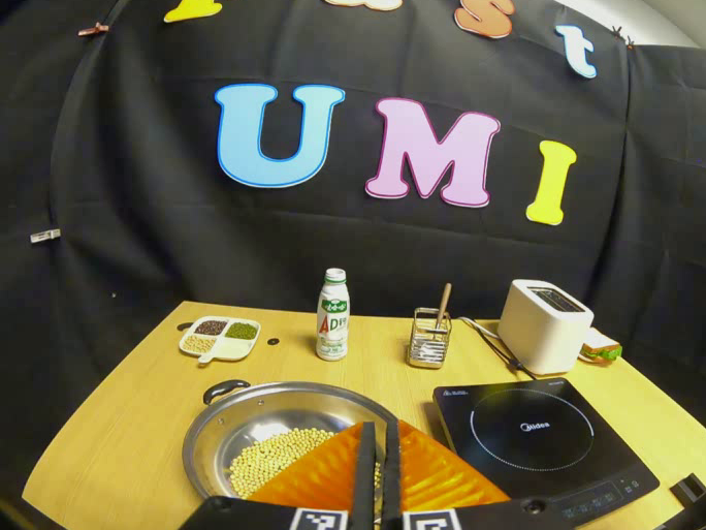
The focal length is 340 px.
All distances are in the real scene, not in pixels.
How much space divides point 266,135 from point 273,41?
0.308m

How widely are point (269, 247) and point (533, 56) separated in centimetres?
101.9

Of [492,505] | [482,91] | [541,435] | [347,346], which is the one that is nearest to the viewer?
[492,505]

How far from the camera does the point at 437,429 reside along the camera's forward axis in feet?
1.482

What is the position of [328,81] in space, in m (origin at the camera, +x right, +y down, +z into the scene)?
(-0.071, -0.530, 0.721)

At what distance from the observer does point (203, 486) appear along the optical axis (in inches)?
10.09

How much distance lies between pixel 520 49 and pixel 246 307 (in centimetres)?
119.2

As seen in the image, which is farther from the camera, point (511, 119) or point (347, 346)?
point (511, 119)

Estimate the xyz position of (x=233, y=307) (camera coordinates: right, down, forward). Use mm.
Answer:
(-319, 126, 835)

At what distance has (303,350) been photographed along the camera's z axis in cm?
67.4

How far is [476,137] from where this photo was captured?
79.8 centimetres

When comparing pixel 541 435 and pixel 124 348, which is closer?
pixel 541 435

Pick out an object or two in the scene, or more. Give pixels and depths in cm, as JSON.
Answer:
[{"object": "wooden desk", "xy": [132, 431], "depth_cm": 36.0}]

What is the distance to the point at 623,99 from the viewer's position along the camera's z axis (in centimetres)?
70.1

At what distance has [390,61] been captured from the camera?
0.711m

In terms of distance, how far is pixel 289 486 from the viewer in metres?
0.084

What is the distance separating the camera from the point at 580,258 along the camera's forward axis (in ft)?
3.067

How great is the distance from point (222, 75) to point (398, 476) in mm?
941
